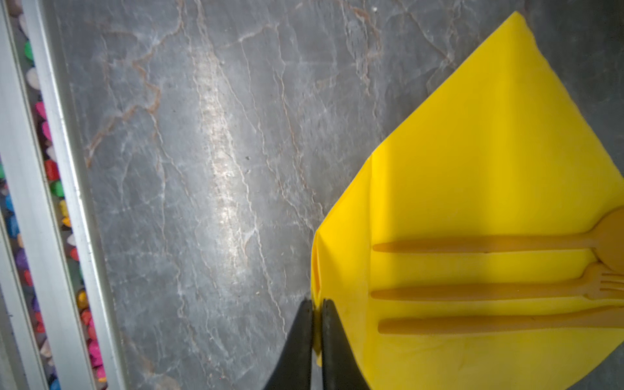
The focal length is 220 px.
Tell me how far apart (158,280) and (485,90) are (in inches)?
8.38

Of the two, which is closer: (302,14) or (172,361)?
(302,14)

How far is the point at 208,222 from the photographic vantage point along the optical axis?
5.01 inches

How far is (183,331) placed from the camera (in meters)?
0.14

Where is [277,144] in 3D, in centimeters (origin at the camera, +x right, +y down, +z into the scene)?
(-2.2, -2.3, 12.3)

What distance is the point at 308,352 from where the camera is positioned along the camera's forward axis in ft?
0.22

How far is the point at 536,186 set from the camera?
12.7cm

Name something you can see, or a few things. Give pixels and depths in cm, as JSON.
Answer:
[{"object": "paper napkin", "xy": [473, 169], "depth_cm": 12.5}]

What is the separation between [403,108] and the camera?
12.3 cm

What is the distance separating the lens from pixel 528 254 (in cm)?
13.1

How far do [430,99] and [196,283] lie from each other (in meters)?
0.17

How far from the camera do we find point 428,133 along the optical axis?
122mm

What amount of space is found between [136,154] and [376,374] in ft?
0.62

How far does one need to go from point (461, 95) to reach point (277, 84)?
0.10 m

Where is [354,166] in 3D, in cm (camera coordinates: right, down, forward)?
(2.2, -1.1, 12.6)

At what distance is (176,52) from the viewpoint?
0.12 meters
